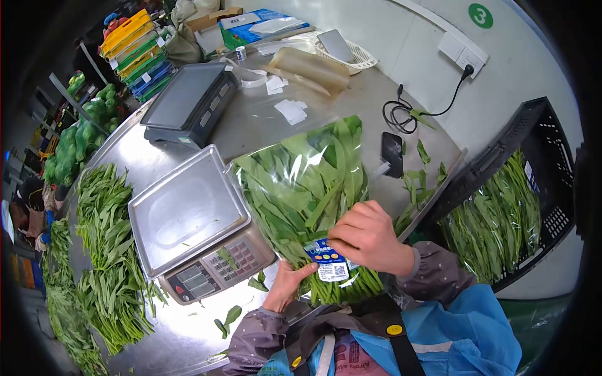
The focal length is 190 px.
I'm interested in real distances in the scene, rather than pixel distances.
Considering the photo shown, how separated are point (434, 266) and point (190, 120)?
0.687 meters

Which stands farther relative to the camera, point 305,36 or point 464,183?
point 305,36

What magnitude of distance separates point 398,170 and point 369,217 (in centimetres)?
41.9

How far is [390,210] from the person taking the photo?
95.9cm

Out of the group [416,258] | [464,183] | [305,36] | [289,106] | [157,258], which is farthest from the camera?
[305,36]

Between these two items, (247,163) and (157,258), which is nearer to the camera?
(247,163)

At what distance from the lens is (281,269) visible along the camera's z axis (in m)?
0.349

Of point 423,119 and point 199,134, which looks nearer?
point 199,134

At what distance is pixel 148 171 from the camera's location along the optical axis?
595 mm

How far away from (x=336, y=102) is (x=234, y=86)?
407 millimetres

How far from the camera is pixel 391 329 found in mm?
199

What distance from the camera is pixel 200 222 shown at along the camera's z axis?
418mm

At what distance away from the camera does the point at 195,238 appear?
1.322 ft

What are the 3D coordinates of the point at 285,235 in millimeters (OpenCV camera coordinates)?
(-16, 70, 309)

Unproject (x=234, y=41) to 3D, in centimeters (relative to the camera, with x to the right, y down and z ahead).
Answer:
(-41.5, -103.9, 97.3)

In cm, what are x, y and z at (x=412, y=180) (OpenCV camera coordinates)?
(39.4, -3.8, 56.0)

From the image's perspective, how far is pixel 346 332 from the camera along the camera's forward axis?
240 mm

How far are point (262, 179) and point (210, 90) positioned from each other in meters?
0.471

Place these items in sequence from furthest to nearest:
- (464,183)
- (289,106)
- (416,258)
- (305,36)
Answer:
(305,36)
(289,106)
(464,183)
(416,258)

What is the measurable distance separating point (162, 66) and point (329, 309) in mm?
1788

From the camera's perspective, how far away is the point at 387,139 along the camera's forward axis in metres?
0.601

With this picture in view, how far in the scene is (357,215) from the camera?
25.6 cm

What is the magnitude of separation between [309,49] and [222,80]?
475 millimetres
